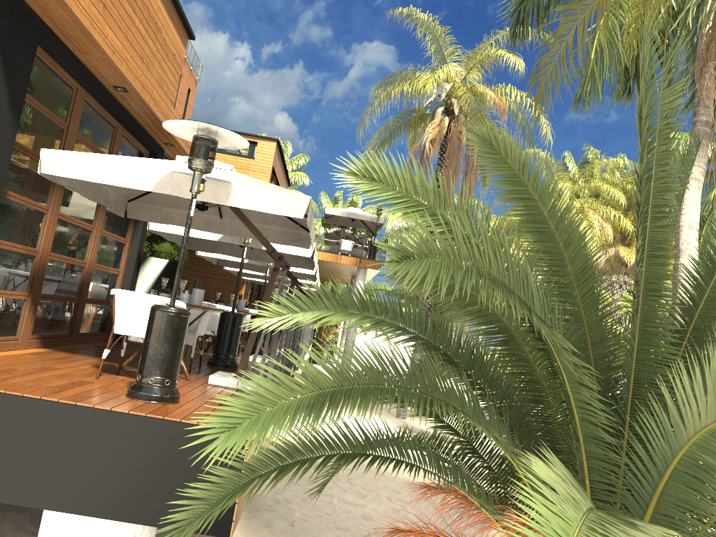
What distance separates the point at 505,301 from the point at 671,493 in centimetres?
145

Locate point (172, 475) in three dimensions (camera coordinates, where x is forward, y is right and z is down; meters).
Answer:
(4.14, -1.24, 1.46)

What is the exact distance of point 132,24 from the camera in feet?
24.3

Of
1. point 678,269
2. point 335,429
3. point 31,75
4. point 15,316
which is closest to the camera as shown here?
point 31,75

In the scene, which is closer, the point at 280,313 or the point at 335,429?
the point at 280,313

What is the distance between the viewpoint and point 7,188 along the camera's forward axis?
5.60m

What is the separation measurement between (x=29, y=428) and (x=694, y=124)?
11049 mm

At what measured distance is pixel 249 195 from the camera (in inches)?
215

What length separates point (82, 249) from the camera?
24.6 ft

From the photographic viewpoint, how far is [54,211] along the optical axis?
6539mm

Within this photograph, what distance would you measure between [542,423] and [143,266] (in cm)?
807

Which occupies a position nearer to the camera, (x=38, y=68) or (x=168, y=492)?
(x=168, y=492)

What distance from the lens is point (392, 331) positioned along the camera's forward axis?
13.7ft

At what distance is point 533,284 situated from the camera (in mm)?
3217

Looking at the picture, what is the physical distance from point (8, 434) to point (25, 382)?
56 cm

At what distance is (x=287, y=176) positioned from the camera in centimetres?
2867

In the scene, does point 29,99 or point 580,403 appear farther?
point 29,99

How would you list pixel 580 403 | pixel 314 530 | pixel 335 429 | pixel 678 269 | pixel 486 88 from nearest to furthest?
pixel 580 403 → pixel 314 530 → pixel 678 269 → pixel 335 429 → pixel 486 88

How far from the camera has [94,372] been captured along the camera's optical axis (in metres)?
5.67

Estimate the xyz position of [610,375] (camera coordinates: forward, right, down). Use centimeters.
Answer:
(404, 164, 78)

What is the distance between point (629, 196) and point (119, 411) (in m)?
26.9

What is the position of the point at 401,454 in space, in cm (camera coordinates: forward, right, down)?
(374, 26, 120)

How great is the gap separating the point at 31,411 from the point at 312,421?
2.38 m
